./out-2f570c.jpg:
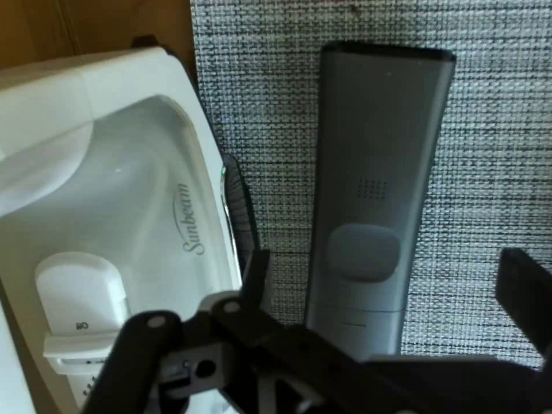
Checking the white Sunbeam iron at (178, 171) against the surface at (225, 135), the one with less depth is the white Sunbeam iron at (178, 171).
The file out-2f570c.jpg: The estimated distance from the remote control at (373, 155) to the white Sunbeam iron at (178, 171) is 7.7cm.
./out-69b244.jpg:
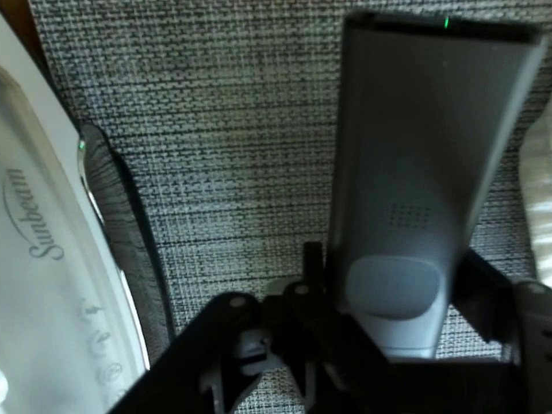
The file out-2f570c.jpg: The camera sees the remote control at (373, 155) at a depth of 16.6cm.
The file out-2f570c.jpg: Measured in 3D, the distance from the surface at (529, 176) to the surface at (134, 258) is 17.5cm.
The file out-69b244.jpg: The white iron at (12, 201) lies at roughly 12.9cm from the camera.
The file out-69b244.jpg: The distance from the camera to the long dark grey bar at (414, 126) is 11.0cm.
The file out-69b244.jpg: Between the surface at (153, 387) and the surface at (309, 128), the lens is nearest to the surface at (153, 387).
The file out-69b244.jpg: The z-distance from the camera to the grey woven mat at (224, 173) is 17.0cm.
